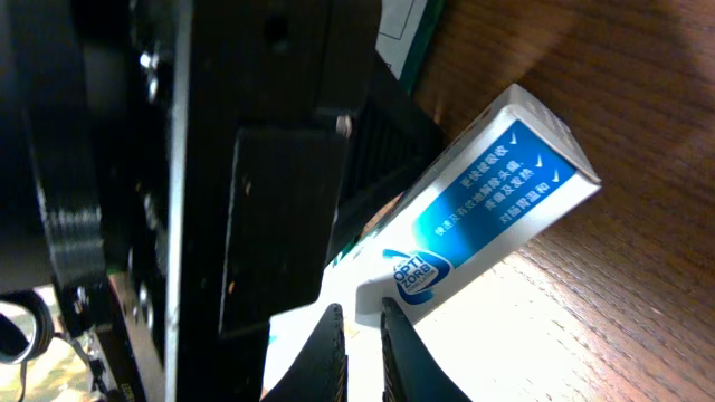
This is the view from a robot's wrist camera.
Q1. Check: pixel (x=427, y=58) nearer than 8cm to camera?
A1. nope

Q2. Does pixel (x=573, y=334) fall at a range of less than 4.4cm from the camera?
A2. nope

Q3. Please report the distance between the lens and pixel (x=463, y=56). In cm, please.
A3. roughly 12.5cm

